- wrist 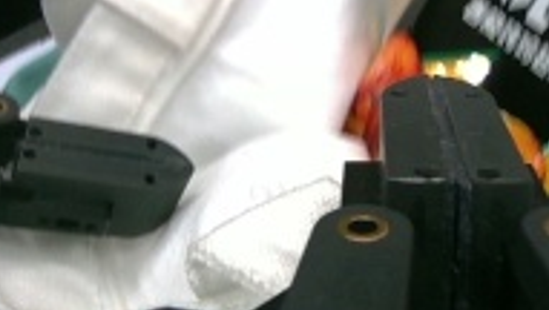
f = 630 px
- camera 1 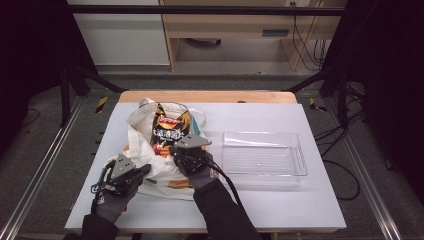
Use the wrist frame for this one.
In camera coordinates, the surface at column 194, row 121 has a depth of 8 in.
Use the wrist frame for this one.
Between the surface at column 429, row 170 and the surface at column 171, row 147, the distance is 4 in.
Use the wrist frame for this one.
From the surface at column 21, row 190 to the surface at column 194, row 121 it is 2 in.
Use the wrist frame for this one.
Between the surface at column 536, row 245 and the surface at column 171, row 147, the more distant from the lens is the surface at column 171, row 147.
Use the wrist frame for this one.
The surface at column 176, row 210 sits 6 in from the camera.
